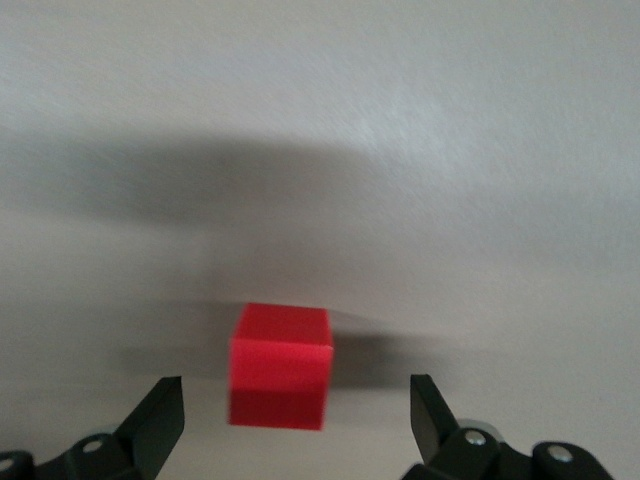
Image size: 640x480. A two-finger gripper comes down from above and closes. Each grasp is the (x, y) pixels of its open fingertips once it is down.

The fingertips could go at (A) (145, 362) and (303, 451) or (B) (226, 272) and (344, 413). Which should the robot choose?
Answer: B

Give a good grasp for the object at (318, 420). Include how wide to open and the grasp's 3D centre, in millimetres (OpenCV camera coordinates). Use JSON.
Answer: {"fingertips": [[212, 345], [353, 356]], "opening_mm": 56, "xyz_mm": [-15, 43, 153]}

